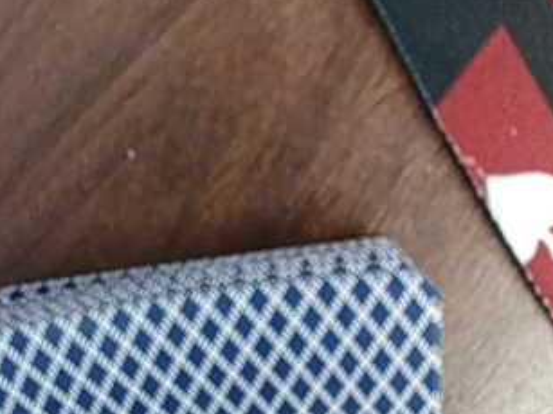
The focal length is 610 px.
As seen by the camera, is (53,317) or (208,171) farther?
(208,171)

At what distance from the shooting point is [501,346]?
90 millimetres

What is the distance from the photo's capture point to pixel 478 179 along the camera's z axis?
0.085 m

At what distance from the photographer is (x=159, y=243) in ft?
0.290

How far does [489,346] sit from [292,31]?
0.185 feet

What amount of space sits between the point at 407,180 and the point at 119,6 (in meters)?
0.049

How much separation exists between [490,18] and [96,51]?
5.8 cm

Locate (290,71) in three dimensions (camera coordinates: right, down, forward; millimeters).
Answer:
(2, -19, 86)

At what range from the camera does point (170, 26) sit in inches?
3.35

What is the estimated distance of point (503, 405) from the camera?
9.1cm

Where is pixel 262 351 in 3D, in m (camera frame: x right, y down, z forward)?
(-0.002, 0.017, 0.068)

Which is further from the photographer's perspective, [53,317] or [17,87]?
[17,87]

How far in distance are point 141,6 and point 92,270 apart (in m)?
0.040

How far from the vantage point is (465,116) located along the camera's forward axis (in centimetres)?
8.4

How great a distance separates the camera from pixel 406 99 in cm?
8.6

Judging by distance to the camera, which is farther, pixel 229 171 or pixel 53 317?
pixel 229 171

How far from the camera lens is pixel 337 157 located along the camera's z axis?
0.087 meters

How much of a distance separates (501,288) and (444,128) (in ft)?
0.087

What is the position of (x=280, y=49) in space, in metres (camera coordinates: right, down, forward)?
(0.001, -0.023, 0.085)

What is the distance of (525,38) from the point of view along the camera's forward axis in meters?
0.083
